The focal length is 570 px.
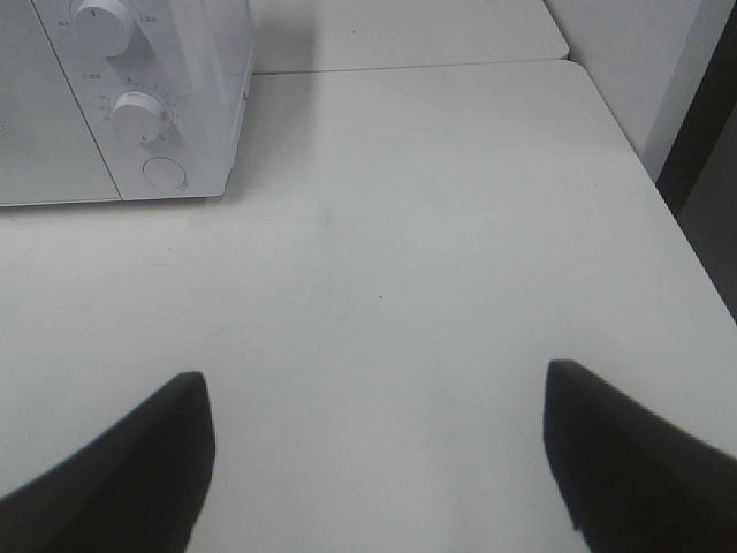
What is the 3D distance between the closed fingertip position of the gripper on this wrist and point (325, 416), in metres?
0.28

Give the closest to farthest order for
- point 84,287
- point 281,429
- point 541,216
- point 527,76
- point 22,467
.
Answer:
point 22,467 → point 281,429 → point 84,287 → point 541,216 → point 527,76

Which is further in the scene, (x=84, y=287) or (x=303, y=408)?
(x=84, y=287)

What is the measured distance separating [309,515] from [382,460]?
0.183 feet

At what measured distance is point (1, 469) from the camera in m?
0.07

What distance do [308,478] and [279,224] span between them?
0.23m

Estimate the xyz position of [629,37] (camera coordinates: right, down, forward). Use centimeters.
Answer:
(25.7, -21.5, 57.4)

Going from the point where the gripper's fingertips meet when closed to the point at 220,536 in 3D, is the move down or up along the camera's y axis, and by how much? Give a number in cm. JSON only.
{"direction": "down", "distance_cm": 13.2}

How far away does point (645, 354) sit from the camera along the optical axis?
0.43m

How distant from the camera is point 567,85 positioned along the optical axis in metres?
0.68

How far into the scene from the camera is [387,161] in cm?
57.8

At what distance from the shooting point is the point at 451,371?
1.359 ft

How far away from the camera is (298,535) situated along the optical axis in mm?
338

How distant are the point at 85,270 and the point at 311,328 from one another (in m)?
0.20

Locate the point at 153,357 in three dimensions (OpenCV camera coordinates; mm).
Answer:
(-155, 74, 417)

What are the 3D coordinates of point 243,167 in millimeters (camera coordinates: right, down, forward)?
(-123, -86, 566)

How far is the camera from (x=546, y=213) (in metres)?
0.53

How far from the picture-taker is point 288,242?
498 mm

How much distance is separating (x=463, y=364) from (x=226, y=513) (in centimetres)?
18.6

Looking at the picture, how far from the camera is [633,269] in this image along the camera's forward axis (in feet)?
1.60

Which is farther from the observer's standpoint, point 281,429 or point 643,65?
point 643,65

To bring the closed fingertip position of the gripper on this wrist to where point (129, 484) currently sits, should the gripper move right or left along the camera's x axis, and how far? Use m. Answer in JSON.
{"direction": "left", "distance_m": 0.036}

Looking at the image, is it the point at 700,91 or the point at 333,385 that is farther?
the point at 700,91

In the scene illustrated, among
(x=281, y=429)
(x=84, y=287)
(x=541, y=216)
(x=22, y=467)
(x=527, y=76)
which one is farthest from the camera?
(x=527, y=76)

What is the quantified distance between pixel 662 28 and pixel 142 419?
0.56 metres

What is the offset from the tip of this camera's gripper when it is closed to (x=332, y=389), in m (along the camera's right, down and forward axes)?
(-0.026, 0.063, 0.283)

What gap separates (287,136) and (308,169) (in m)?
0.06
